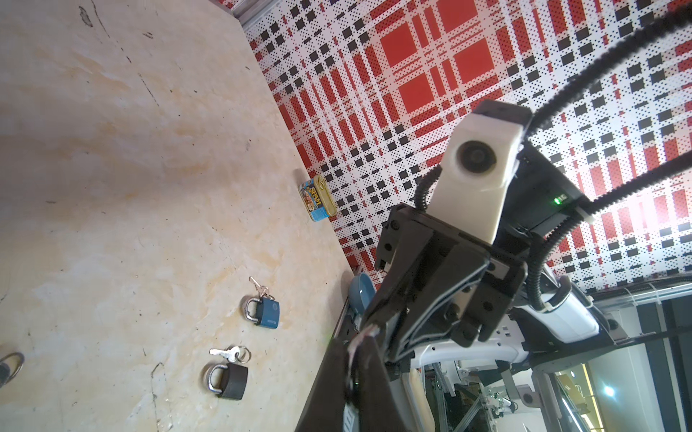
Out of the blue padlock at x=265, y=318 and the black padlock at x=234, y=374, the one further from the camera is the blue padlock.
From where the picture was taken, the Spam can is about 58.5 cm away.
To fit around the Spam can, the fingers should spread 6.8 cm.
